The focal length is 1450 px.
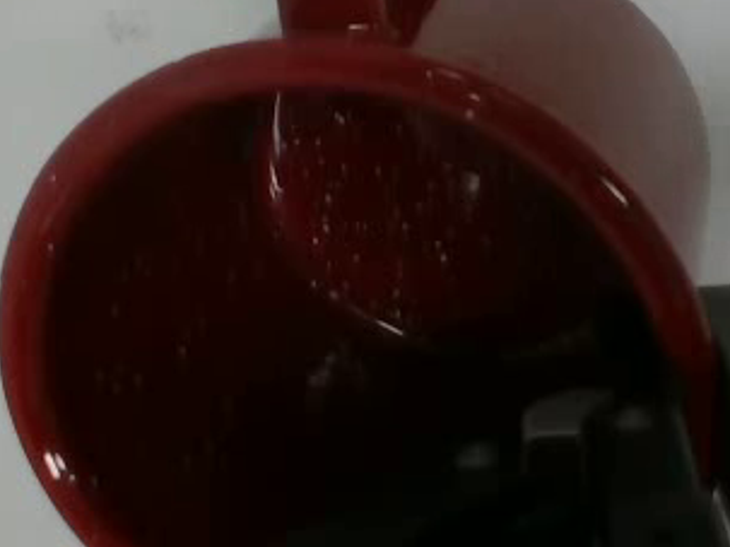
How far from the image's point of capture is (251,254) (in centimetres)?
23.6

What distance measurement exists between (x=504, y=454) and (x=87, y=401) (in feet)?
0.250

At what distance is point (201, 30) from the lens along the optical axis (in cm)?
32.8

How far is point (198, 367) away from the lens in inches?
8.84

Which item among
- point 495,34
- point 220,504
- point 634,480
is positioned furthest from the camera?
point 220,504

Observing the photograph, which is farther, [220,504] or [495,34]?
[220,504]

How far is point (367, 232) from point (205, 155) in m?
0.033

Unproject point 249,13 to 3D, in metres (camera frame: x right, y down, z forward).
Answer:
(-0.026, -0.058, 0.323)

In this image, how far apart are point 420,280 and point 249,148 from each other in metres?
0.037

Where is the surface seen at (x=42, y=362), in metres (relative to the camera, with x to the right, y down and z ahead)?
(-0.041, 0.011, 0.191)

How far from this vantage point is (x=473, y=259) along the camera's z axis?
240mm

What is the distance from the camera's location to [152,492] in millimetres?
211

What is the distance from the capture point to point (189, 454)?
0.717 ft

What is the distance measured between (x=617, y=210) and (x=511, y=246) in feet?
0.252

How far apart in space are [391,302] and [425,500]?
0.352 feet

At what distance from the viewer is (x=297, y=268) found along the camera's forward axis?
0.796 feet

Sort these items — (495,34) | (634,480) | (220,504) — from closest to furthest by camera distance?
(634,480)
(495,34)
(220,504)

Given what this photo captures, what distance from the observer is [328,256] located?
243mm

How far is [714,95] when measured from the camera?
0.279 m

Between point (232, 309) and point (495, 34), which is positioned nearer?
point (495, 34)

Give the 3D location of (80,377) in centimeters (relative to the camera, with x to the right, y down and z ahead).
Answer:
(-3.8, 1.4, 20.2)

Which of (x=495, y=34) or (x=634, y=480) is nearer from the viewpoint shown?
(x=634, y=480)

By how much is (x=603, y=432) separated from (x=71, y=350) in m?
0.081
